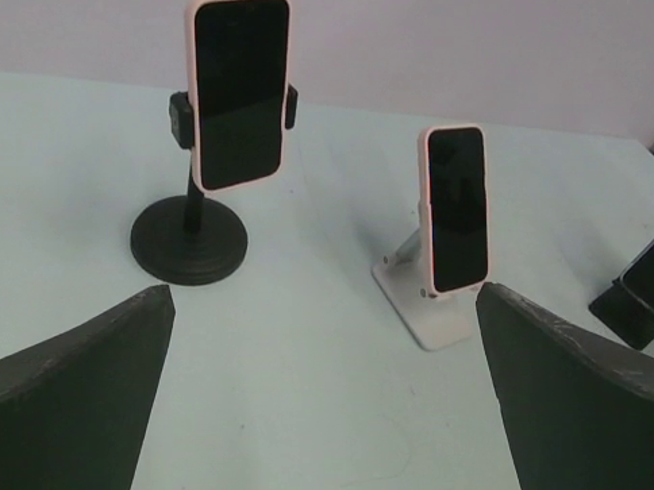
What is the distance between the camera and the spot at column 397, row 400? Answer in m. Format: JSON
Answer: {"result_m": 0.46}
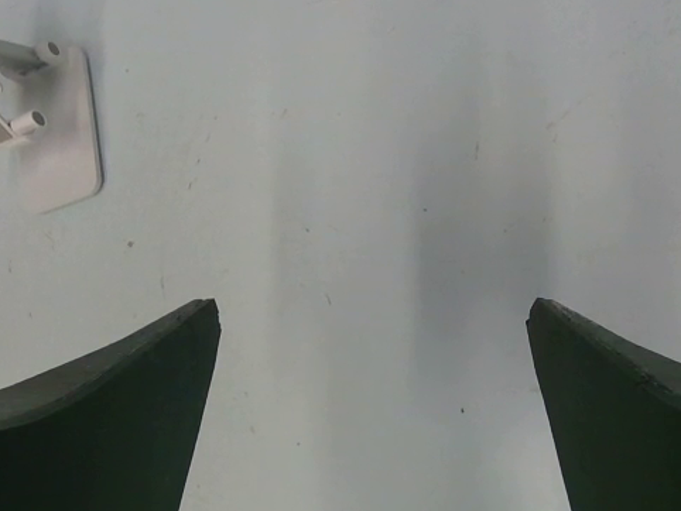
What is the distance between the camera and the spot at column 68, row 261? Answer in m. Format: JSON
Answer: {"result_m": 0.39}
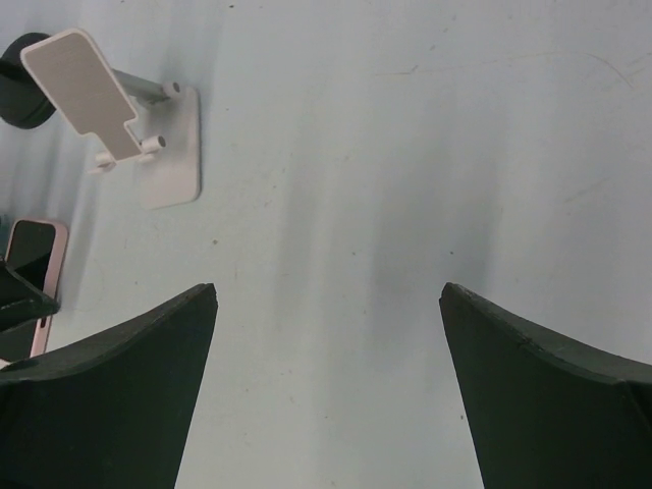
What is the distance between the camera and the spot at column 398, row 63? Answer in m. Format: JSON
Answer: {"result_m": 0.30}
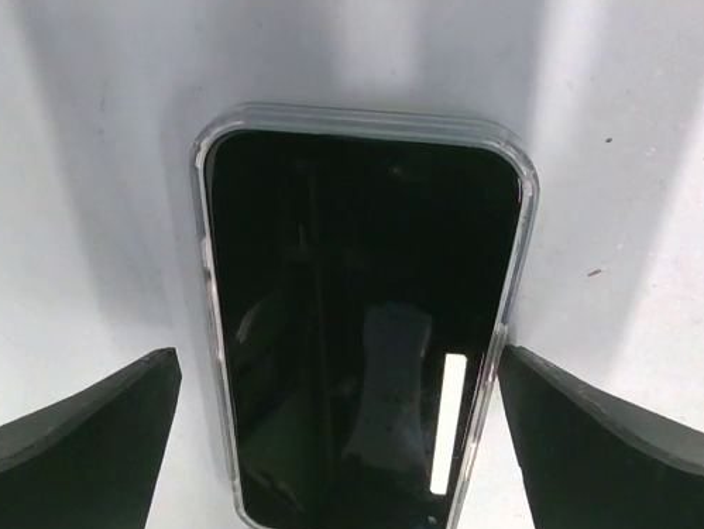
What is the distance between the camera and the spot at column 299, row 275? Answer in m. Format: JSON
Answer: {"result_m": 0.14}
